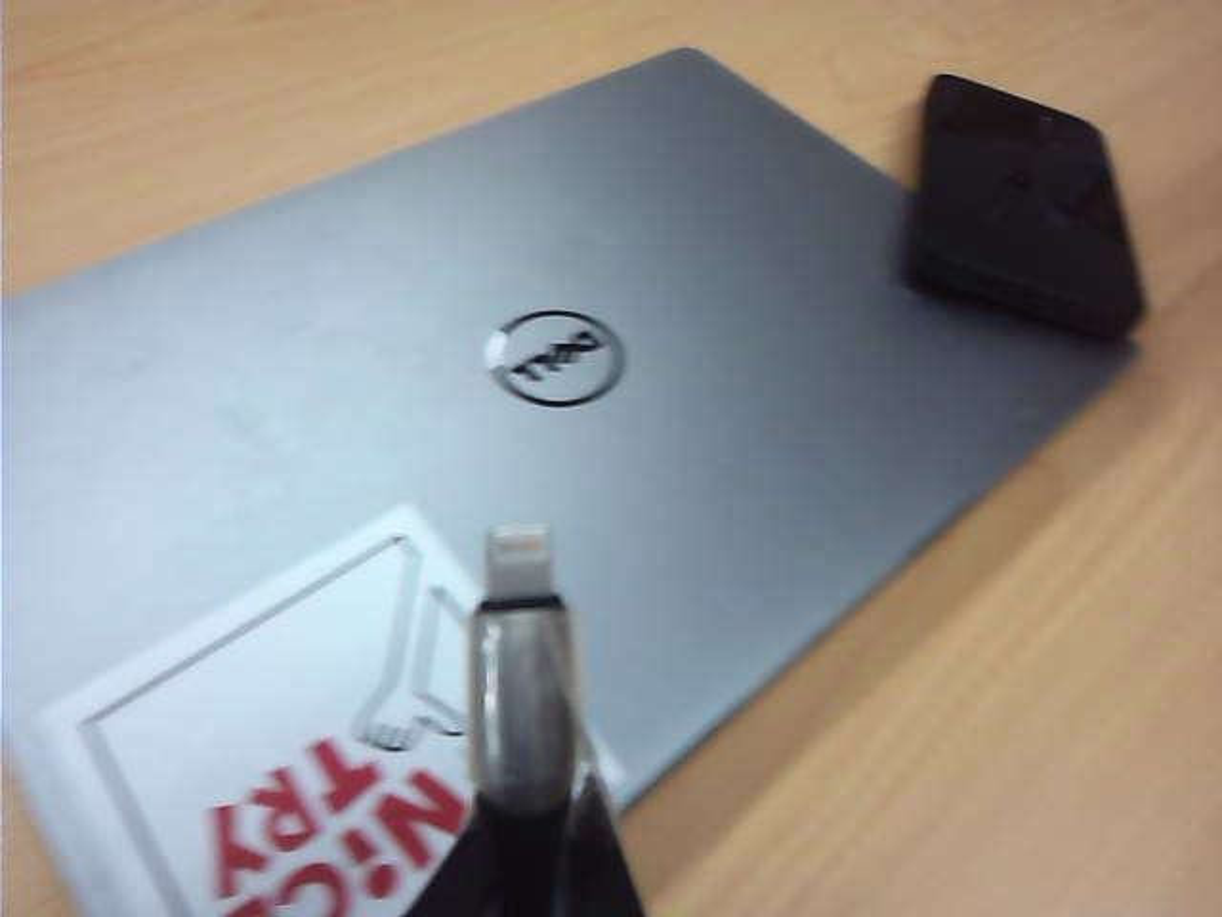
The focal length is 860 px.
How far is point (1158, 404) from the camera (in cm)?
30.4
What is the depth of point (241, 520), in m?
0.220
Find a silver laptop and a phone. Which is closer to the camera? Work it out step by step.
Silver laptop: at (613, 314), depth ~ 27.7 cm
Phone: at (1020, 230), depth ~ 30.9 cm
Depths: 27.7 < 30.9
Closer to the camera: silver laptop
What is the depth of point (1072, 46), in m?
0.458
